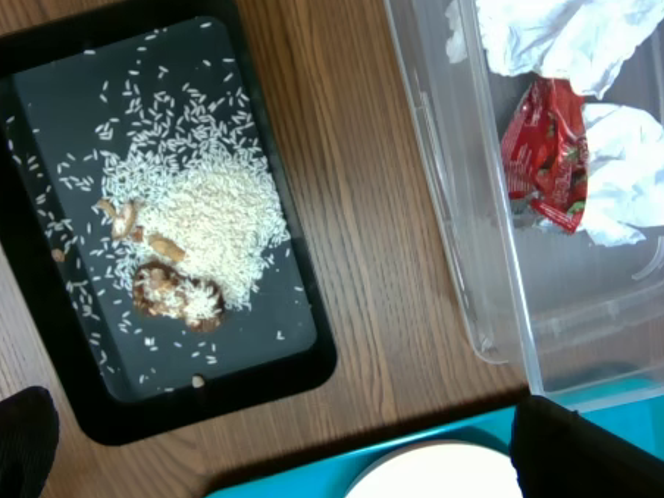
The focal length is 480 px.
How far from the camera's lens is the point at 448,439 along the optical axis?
394 millimetres

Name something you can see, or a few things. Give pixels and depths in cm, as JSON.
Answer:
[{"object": "plate", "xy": [432, 485], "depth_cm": 40.0}]

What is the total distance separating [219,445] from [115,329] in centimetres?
12.5

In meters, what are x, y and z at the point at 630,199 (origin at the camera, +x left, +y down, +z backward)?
(-0.207, -0.035, -0.351)

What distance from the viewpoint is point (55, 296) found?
1.047 ft

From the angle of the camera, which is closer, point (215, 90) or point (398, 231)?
point (215, 90)

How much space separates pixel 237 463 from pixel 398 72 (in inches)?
12.74

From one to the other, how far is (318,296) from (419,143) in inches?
5.21

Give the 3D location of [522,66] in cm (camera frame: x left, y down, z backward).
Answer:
(-12.2, -11.8, -32.0)

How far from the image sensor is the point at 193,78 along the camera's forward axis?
1.022ft

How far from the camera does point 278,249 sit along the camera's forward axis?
34.4cm

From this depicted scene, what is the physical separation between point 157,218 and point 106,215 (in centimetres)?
3.6

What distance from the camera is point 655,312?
400 mm

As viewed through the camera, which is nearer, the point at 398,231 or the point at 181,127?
the point at 181,127

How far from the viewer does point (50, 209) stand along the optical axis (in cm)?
31.4

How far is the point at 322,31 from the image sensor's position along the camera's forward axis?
32.2 centimetres

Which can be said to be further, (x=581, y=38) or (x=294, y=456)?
(x=294, y=456)

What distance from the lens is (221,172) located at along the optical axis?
0.33m
